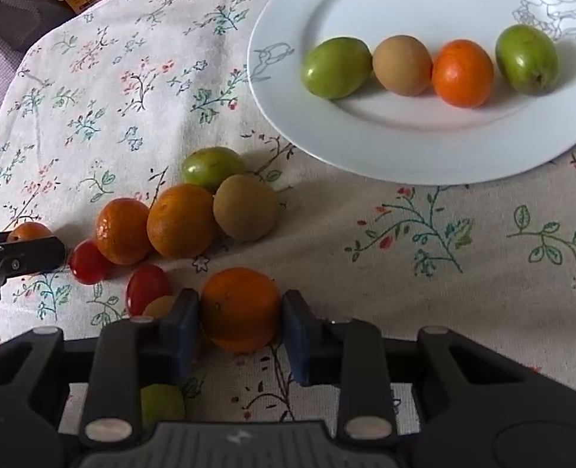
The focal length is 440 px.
point x=227, y=68 camera depth: 263 millimetres.
point x=426, y=229 depth: 171 millimetres.
point x=190, y=128 to point x=211, y=364 depth separation: 68 millimetres.
point x=320, y=174 depth: 202 millimetres.
sensor-to-point x=30, y=281 distance: 239 millimetres.
